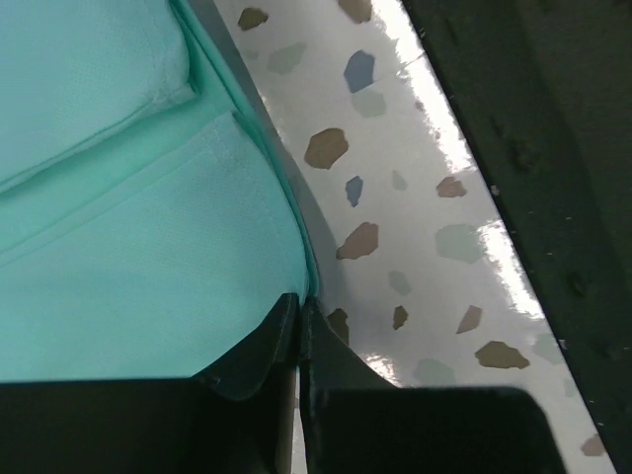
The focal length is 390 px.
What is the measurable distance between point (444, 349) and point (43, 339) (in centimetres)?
18.7

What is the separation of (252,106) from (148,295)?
9.5 cm

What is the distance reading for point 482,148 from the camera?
0.14 meters

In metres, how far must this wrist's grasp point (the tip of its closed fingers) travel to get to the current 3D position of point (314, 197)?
0.04

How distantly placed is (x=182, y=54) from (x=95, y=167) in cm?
6.2

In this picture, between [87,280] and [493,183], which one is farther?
[87,280]

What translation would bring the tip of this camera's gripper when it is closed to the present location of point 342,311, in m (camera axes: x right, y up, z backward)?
(0.017, -0.006, -0.017)

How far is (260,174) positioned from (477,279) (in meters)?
0.10

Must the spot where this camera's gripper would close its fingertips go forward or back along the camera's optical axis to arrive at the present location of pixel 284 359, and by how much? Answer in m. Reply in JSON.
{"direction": "back", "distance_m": 0.063}

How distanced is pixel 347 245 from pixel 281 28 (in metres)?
0.09

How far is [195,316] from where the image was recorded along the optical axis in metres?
0.17

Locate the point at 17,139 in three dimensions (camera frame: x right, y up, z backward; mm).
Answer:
(-133, 44, -166)

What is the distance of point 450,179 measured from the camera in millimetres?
150

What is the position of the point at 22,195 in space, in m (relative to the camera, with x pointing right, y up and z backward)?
(-0.135, 0.020, -0.172)

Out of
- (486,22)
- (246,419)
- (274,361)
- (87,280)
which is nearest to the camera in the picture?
(246,419)

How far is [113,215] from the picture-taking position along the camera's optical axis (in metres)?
0.17

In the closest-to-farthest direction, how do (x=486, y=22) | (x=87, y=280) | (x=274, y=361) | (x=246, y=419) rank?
(x=246, y=419), (x=274, y=361), (x=486, y=22), (x=87, y=280)

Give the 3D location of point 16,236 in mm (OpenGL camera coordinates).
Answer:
(-142, 2, -176)

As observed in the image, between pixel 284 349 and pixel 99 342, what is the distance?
0.13 metres

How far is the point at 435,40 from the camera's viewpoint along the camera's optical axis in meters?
0.14

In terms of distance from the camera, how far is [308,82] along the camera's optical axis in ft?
0.51

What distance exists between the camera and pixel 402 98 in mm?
149

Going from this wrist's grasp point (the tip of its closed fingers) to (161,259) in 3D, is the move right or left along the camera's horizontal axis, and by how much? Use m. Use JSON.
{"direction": "left", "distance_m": 0.062}

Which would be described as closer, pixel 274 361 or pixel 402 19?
pixel 274 361

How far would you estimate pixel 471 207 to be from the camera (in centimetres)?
15.0

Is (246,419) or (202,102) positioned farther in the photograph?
(202,102)

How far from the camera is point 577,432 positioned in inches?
6.12
